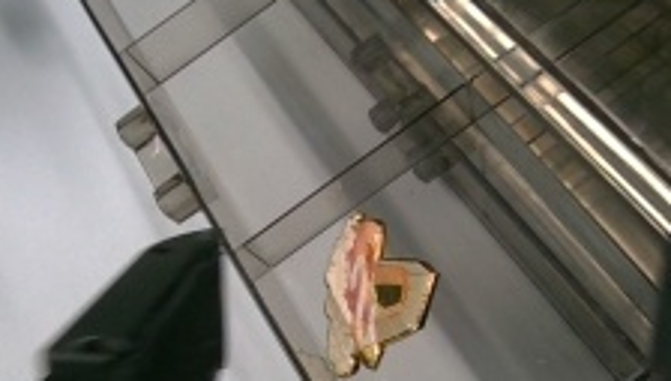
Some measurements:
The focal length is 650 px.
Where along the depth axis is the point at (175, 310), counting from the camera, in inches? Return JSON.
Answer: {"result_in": 3.0}
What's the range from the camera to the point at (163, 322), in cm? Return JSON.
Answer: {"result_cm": 7.3}
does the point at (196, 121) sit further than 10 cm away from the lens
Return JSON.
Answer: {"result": true}
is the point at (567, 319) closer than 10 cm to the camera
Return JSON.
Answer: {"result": false}
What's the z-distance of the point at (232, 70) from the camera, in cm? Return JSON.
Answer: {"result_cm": 28.8}
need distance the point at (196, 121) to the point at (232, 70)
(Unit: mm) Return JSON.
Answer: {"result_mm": 28}
